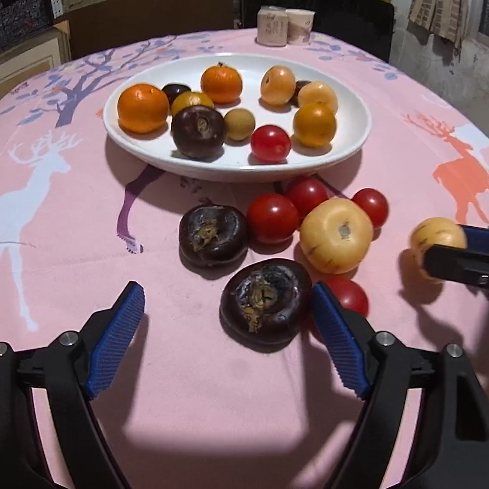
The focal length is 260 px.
Which way along the image's horizontal axis does the dark purple fruit at <198, 128> need to go to meet the paper cup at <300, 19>? Reply with left or right. -> right
Quick one: the cherry tomato at <272, 215> narrower than 40 millimeters? -> yes
Which side of the dark purple fruit at <198, 128> is the cherry tomato at <272, 215> on in the image, left or right? -> right
Thinking about the white plate at <236, 168>, would the paper cup need to go farther away from the camera or closer to the camera to end up in the same spot? -> closer
